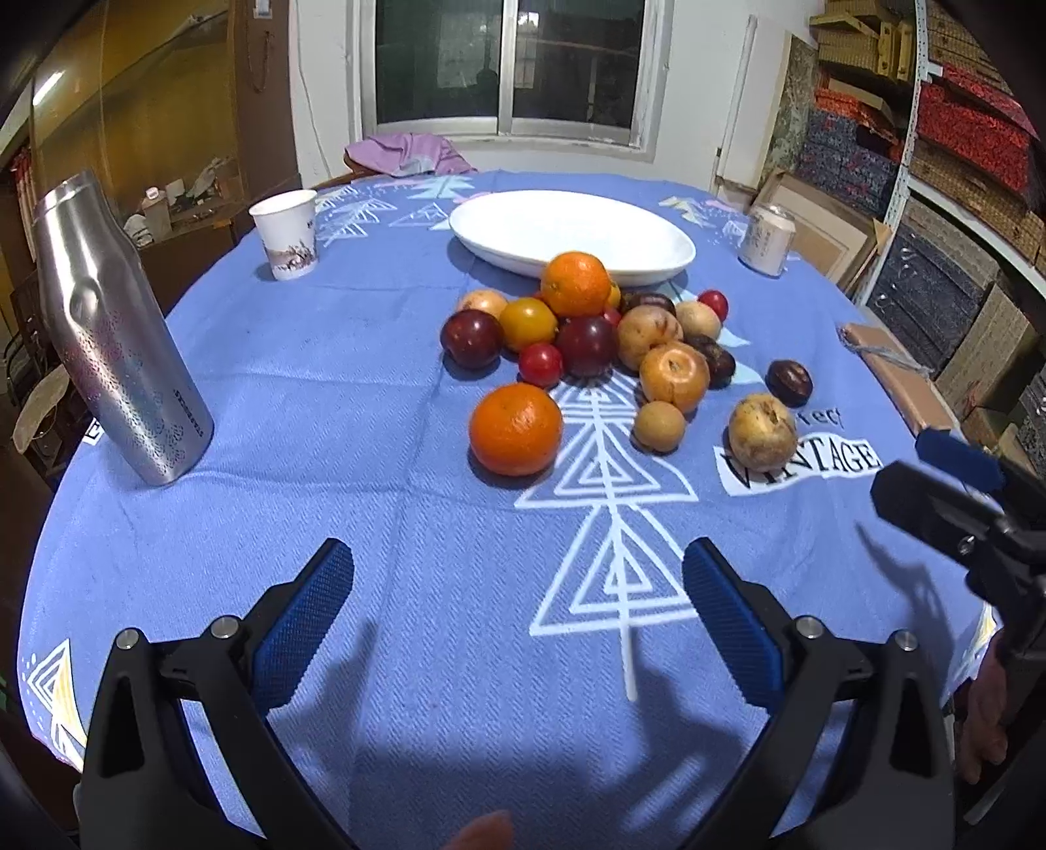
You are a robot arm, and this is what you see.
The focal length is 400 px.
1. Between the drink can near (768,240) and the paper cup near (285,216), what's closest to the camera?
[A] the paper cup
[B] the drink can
[A]
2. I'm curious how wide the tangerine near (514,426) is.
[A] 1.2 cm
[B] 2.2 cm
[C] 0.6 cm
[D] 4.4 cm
[D]
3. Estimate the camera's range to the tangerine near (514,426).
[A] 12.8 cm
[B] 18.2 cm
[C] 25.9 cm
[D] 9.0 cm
[B]
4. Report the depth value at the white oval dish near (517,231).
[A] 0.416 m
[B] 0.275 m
[A]
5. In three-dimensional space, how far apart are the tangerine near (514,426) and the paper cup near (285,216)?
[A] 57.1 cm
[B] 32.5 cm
[B]
